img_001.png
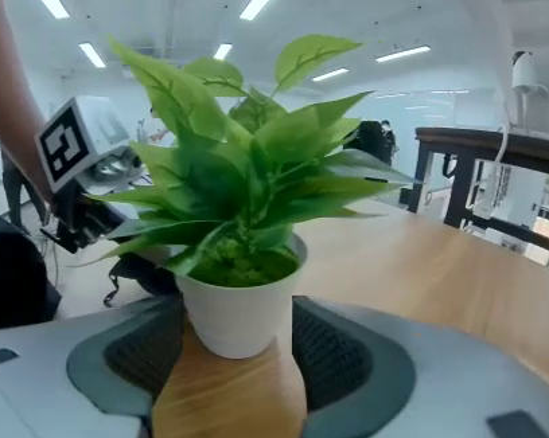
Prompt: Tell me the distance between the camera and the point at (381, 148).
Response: 178.5cm

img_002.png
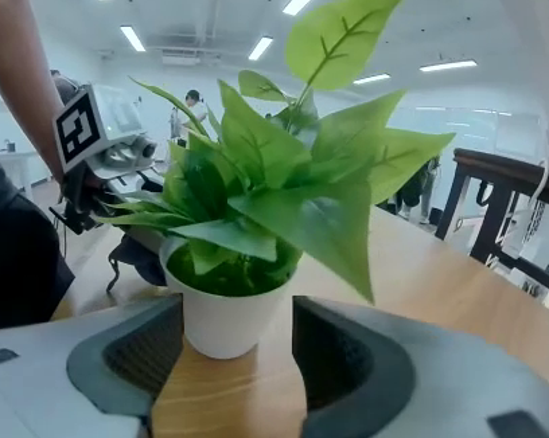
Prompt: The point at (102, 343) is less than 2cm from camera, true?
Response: no

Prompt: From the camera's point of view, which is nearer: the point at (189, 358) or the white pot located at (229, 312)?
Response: the white pot located at (229, 312)

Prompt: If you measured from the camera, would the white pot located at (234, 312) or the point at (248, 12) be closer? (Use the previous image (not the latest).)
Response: the white pot located at (234, 312)

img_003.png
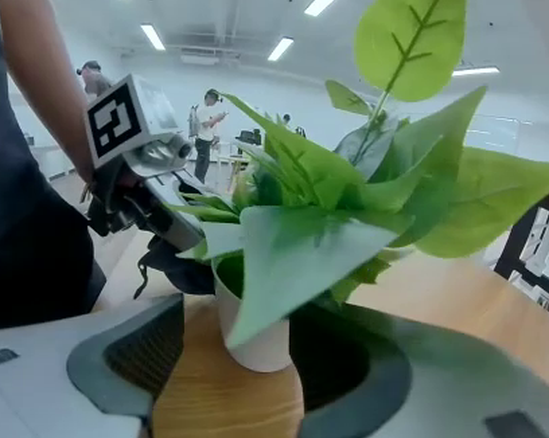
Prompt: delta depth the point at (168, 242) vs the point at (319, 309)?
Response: 8.3cm

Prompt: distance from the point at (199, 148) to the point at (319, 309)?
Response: 294.1cm

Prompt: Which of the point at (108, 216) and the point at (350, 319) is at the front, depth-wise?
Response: the point at (350, 319)

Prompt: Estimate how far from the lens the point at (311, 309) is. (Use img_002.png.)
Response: 9.7cm

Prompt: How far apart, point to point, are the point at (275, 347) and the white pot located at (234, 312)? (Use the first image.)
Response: 8.3cm

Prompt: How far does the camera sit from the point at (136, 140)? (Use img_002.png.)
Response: 17.9cm

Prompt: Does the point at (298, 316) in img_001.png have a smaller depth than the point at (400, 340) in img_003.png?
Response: no

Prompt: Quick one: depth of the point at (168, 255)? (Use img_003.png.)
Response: 17.9cm

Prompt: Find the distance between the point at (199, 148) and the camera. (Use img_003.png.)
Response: 262.5cm

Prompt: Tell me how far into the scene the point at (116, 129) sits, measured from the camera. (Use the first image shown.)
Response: 15.4cm

